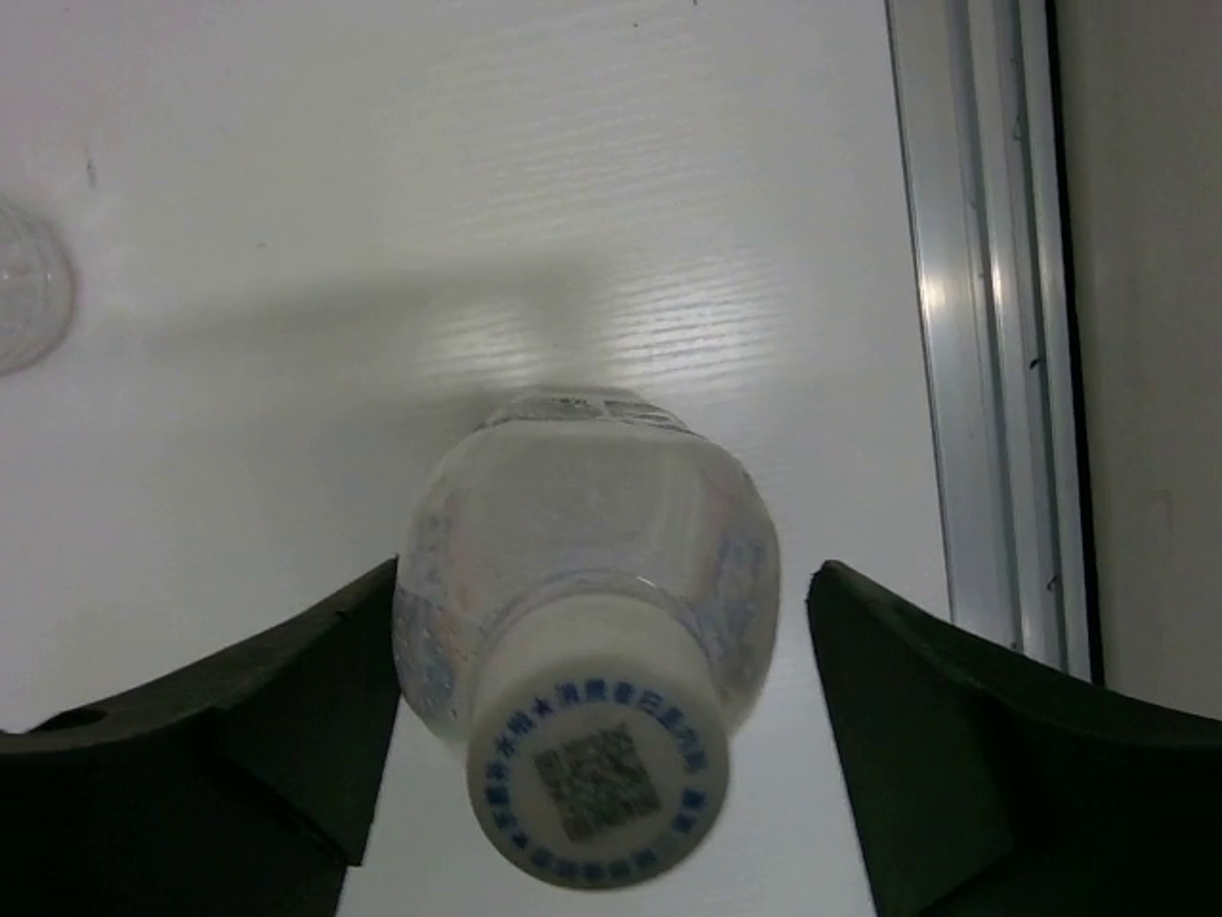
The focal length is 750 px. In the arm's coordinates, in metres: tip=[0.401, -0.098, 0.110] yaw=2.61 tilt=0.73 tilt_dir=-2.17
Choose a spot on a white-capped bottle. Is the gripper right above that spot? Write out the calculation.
White-capped bottle: pixel (583, 537)
Going straight down, the gripper lands at: (610, 577)
Offset right in the image ≈ -0.006 m
Offset up in the image ≈ 0.018 m
Image right, in the arm's axes = (cos(yaw), sin(yaw)) = (cos(2.61), sin(2.61)) = (-0.862, 0.507)
Image up, in the arm's axes = (-sin(yaw), cos(yaw)) = (-0.507, -0.862)
Move = offset right × image right + offset up × image up = -0.006 × (-0.862, 0.507) + 0.018 × (-0.507, -0.862) = (-0.004, -0.019) m
Target = tip + move = (0.401, -0.098) + (-0.004, -0.019) = (0.397, -0.117) m
Distance to move = √((-0.004)² + (-0.019)²) = 0.019 m
Lined up (within 0.02 m)? 0.019 < 0.02, so yes
